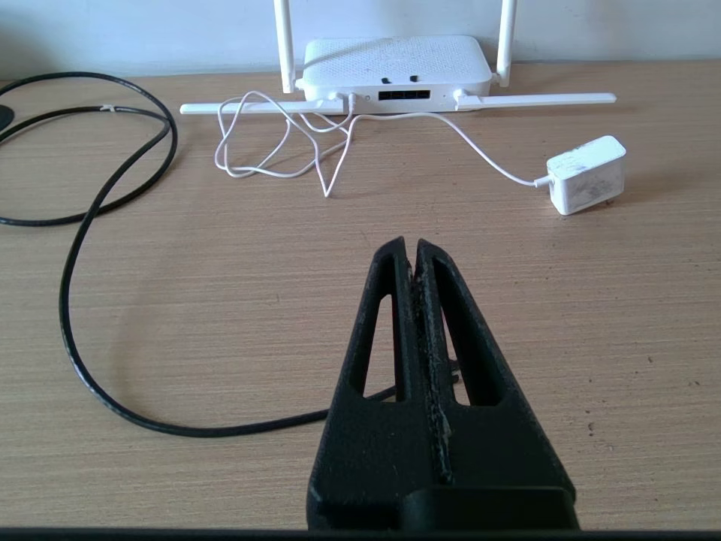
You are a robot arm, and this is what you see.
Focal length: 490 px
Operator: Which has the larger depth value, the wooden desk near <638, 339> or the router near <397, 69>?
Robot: the router
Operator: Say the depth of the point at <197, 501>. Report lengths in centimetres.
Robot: 26.5 cm
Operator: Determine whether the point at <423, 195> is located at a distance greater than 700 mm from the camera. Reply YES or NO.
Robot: NO
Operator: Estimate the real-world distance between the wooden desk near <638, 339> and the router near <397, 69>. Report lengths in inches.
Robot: 14.1 in
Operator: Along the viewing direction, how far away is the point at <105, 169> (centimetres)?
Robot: 46.2 cm
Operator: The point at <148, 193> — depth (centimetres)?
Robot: 43.8 cm
